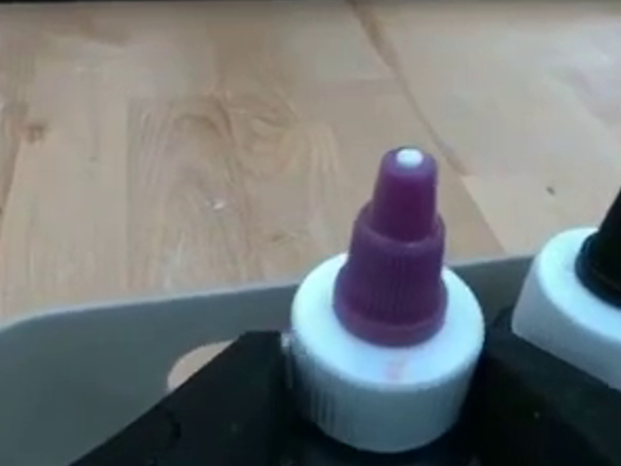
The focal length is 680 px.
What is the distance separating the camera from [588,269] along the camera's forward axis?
94 millimetres

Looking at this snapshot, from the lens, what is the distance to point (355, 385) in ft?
0.284

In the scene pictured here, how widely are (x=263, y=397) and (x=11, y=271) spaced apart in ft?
0.597

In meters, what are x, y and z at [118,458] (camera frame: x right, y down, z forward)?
(-0.018, 0.021, 0.064)

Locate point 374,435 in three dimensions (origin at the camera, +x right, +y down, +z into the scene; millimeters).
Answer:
(9, 27, 91)

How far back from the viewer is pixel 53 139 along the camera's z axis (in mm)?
295

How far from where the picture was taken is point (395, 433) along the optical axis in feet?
0.297

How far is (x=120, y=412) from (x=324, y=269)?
6.0 cm

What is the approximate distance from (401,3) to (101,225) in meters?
0.259

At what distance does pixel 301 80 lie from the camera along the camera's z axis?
34.6 centimetres

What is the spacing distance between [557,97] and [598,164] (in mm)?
58

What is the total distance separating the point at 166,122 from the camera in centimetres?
30.9

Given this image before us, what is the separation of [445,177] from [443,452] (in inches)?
8.08

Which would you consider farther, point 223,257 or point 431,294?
point 223,257

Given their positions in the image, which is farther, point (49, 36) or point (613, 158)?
point (49, 36)

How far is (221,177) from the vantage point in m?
0.282

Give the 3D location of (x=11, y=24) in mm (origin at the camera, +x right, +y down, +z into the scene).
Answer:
(-165, -115, 373)

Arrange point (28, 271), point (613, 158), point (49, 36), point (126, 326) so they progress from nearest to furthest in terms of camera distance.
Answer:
point (126, 326) < point (28, 271) < point (613, 158) < point (49, 36)

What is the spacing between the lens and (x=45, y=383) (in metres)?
0.127

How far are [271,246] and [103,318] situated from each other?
0.423ft

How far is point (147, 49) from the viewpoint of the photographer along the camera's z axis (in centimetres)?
36.0

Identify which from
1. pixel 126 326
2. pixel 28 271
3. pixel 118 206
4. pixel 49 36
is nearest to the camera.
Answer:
pixel 126 326
